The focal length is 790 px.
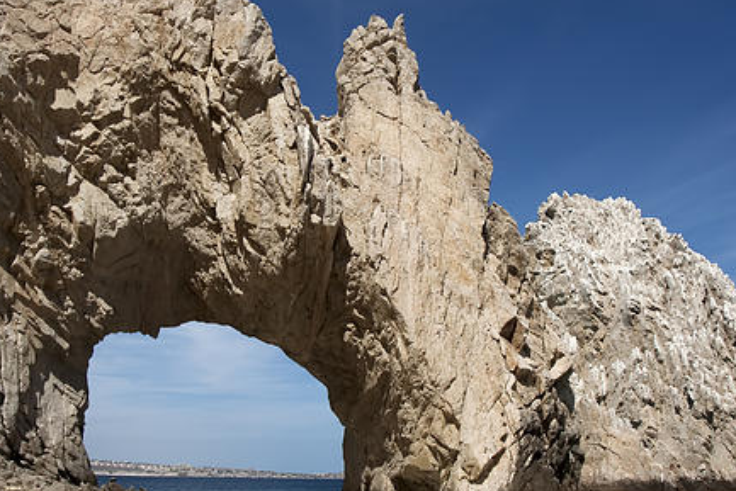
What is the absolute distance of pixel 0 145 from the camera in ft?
59.6

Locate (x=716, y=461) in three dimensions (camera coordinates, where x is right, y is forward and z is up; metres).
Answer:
(23.64, 53.80, -14.62)

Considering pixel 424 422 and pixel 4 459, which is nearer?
pixel 4 459

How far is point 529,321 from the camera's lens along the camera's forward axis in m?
24.0

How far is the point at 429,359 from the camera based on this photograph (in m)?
20.3

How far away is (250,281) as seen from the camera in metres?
19.9

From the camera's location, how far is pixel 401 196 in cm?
2158

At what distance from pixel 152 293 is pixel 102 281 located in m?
1.71

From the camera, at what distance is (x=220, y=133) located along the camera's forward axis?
1930cm

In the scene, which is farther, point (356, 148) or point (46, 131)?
point (356, 148)

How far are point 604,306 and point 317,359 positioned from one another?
36344mm

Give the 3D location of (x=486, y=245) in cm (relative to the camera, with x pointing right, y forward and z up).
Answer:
(352, 2329, 1)

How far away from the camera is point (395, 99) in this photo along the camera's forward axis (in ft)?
76.1

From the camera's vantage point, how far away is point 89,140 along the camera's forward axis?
18630mm

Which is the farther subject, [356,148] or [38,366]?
[356,148]

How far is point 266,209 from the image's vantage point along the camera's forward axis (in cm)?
1907

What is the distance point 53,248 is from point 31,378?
10.0 ft

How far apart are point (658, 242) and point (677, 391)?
37.5ft

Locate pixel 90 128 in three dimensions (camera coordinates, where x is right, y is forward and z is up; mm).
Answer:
(-6593, 18579, 2799)

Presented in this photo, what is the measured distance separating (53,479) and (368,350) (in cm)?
826

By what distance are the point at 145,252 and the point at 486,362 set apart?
9.32m
